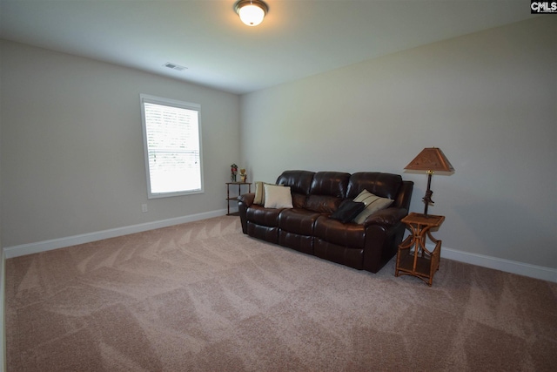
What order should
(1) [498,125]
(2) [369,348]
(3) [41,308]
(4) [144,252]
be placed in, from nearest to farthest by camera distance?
(2) [369,348], (3) [41,308], (1) [498,125], (4) [144,252]

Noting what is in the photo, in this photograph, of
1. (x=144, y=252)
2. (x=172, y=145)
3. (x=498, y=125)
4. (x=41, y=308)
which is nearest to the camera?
(x=41, y=308)

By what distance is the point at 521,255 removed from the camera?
2.47 m

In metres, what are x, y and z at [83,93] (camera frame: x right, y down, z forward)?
(-2.72, -1.29, 3.23)

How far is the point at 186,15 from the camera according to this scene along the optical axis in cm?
225

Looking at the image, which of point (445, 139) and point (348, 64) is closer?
point (445, 139)

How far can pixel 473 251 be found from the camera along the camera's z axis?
2.74m

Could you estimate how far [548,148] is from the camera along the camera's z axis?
2.30 m

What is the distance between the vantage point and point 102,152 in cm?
344

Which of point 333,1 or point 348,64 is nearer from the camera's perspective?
point 333,1

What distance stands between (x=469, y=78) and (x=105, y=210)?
5.15 m

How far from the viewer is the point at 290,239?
10.0 feet

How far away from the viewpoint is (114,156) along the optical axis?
3.56 metres

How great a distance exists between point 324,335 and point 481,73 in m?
3.16

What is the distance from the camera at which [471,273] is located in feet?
8.21

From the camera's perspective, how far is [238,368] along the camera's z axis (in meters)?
1.37

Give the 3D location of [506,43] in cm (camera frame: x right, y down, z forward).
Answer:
(240, -151, 244)

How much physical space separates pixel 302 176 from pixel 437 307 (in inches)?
94.0

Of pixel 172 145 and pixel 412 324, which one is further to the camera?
pixel 172 145

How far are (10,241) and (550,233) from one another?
6.06 metres

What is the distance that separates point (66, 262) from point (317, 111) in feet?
13.2

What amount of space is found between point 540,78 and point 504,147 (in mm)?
700

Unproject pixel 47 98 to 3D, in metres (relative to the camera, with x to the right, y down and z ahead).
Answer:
(-2.98, -1.12, 2.97)
